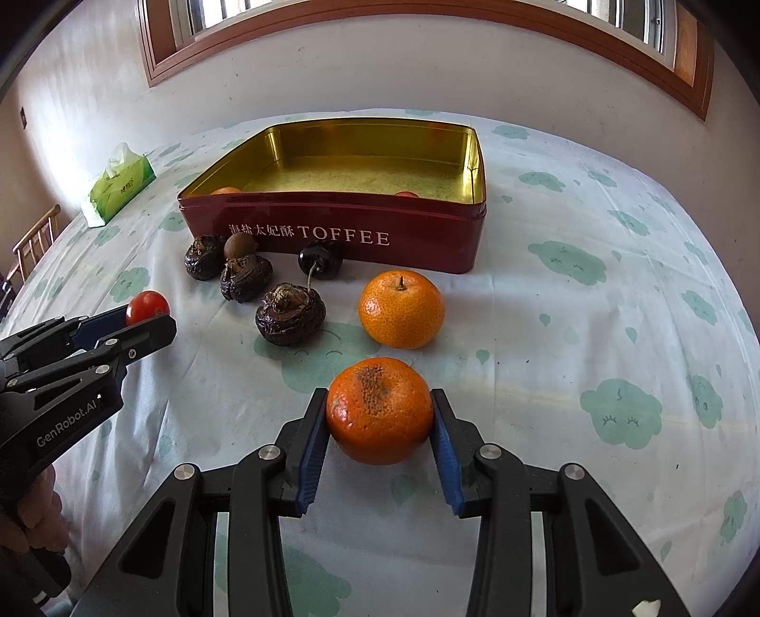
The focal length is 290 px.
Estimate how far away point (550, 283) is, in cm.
17.6
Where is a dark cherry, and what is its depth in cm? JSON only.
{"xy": [326, 256], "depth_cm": 17.0}
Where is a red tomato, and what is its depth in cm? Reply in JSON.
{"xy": [146, 305], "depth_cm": 13.6}
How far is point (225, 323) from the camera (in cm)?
16.7
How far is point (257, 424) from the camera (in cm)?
13.0
